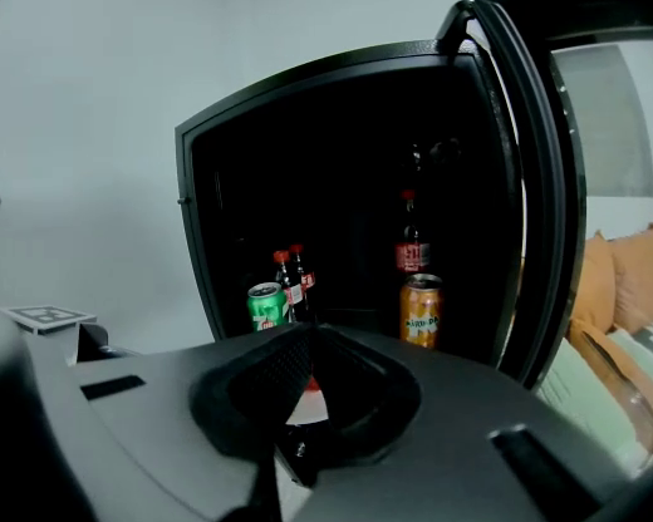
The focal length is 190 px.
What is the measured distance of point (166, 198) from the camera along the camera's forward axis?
43.7cm

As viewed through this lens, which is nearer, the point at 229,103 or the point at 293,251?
the point at 229,103

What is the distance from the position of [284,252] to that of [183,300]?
422mm

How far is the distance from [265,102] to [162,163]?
20.63 inches

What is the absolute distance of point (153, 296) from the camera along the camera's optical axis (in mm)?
425

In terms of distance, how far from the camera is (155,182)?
40.1 centimetres

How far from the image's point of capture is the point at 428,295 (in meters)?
0.226

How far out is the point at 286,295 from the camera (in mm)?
329

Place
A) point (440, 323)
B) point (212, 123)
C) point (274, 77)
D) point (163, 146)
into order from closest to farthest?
point (274, 77), point (212, 123), point (440, 323), point (163, 146)

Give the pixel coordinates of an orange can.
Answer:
[422,308]

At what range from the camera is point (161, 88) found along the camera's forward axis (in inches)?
13.13

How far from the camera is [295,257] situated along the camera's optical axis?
0.388 meters

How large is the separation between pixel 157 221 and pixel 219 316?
42.4 centimetres

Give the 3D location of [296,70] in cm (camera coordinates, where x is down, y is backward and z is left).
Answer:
(-18.4, -12.9, 2.7)

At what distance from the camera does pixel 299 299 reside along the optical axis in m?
0.345

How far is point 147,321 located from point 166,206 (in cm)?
34.1

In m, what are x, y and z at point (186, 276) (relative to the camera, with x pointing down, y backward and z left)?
(0.059, -0.498, 0.422)

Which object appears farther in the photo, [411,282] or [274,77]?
[411,282]
